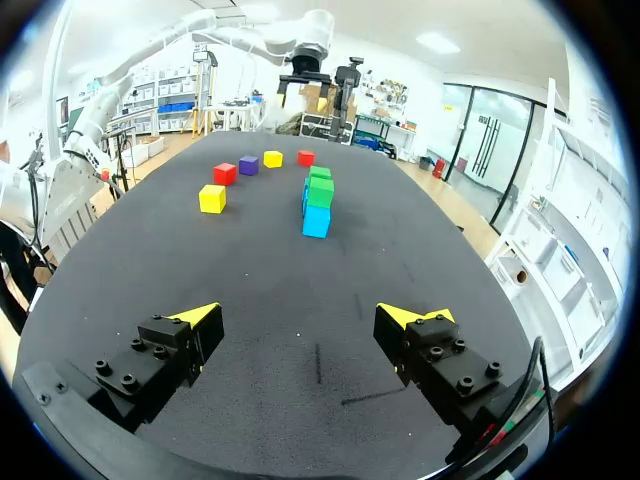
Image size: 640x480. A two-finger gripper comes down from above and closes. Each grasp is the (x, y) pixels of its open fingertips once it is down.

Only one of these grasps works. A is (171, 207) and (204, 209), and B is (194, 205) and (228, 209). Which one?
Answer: B

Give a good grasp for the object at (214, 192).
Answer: [[196, 202], [230, 205]]

